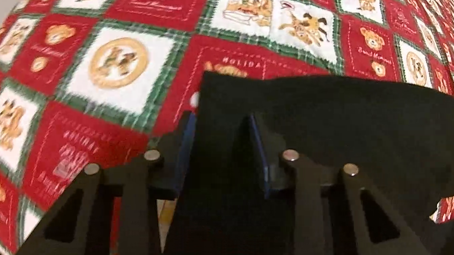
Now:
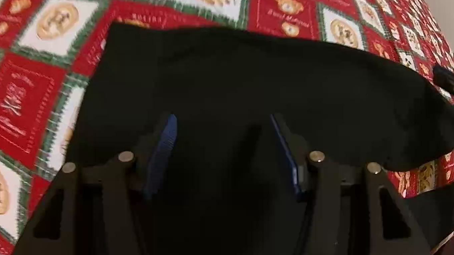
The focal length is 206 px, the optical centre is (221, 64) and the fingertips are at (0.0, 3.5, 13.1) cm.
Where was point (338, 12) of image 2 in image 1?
[410, 43]
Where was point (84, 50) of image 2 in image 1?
[166, 106]
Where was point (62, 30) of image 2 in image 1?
[128, 76]
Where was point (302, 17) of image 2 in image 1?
[385, 53]
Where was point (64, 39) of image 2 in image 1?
[135, 89]
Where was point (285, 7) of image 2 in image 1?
[371, 43]
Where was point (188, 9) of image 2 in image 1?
[285, 50]
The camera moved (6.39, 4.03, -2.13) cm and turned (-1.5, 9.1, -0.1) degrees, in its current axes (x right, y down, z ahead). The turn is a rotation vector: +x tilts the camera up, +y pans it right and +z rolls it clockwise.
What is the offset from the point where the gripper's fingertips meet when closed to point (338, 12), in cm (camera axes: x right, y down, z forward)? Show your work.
Same point in image 1: (410, 43)
Lens distortion: large, but it mostly cancels out here
With the camera's turn undone = (410, 43) rotated by (1.5, -9.1, 0.1) degrees = (357, 41)
Parallax in y = 41 - 12 = 29 px
Pixels from centre = 41 - 64 = -23 px
Depth = (focal length * move down - pixels from centre * move ahead) / parallax = (206 * 4.03 - (-23) * (-2.13)) / 29 = (830.18 - 48.99) / 29 = 781.19 / 29 = 26.9 cm
Right of the camera: about 17.9 cm
Down from the camera: about -8.0 cm
Offset = (right, down, depth) - fingertips = (17.9, -8.0, 26.9) - (0.0, 3.5, 13.1) = (17.9, -11.5, 13.8) cm
Between the fingers? no
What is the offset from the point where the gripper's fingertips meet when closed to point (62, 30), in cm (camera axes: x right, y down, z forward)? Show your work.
Same point in image 1: (128, 76)
Lens distortion: too large to triangulate
Estimated depth: about 16.0 cm
Right of the camera: about -16.1 cm
Down from the camera: about -3.5 cm
Offset = (right, down, depth) - fingertips = (-16.1, -3.5, 16.0) - (0.0, 3.5, 13.1) = (-16.1, -7.0, 2.9) cm
Between the fingers? no
